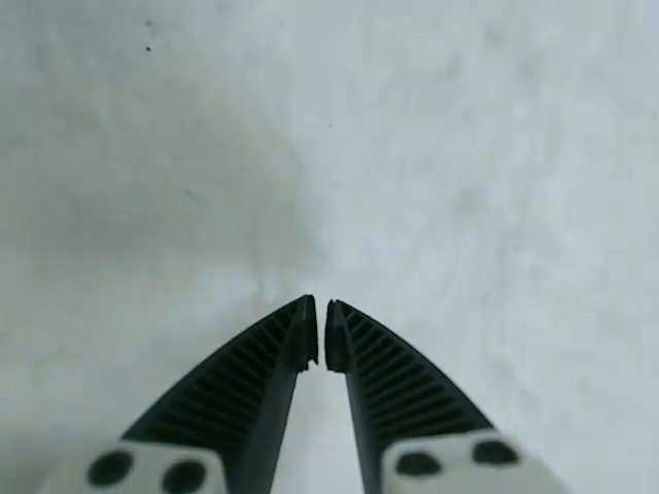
the point at column 145, row 273–the point at column 240, row 351 distance (centimetres) = 5
distance camera to the point at column 201, row 282 (centimetres) = 14
true distance the point at column 431, row 255 to the point at column 594, row 450 (centimetres) = 9
the point at column 594, row 450 depth value (centimetres) = 15
farther from lens, the point at column 4, row 467 or the point at column 431, row 255 = point at column 4, row 467
the point at column 145, row 273 observed depth (centimetres) = 14
the point at column 4, row 467 → the point at column 201, row 282 length (centimetres) = 11
